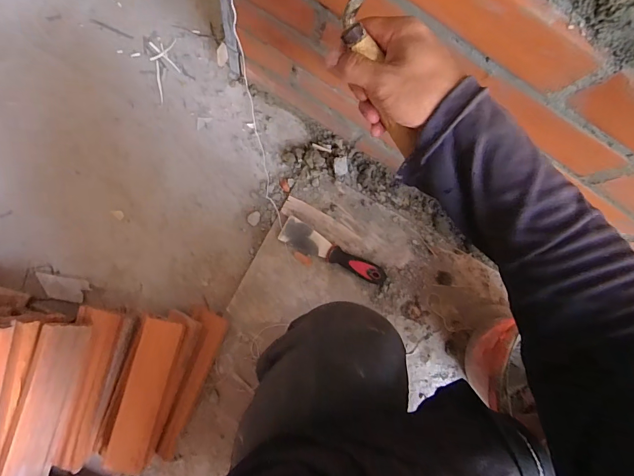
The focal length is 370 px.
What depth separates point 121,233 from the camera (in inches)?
24.63

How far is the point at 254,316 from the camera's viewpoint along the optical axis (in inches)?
25.31

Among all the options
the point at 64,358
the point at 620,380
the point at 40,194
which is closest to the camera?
the point at 620,380

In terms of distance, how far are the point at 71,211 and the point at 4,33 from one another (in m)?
0.315

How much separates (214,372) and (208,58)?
0.547m

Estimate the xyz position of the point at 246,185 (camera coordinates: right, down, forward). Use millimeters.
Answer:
(-124, -93, 656)

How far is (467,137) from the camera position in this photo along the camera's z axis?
27.3 cm

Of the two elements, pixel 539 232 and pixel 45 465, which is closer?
pixel 539 232

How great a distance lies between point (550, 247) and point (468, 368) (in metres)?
0.487

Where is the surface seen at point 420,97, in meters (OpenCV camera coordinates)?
(0.076, -0.104, 0.272)

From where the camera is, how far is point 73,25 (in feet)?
2.086

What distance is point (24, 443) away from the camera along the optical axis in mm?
509

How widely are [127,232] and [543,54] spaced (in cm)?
61.8

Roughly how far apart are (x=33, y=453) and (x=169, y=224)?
0.374m

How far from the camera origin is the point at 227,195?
65.1cm

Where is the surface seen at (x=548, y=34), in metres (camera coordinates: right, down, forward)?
(0.180, -0.158, 0.288)

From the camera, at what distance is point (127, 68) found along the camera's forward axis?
0.647m

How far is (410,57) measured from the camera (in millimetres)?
272

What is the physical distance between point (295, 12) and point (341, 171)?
11.25 inches

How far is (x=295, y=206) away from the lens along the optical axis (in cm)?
65.3

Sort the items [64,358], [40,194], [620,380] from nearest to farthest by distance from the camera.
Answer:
[620,380], [64,358], [40,194]

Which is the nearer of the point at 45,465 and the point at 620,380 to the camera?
the point at 620,380
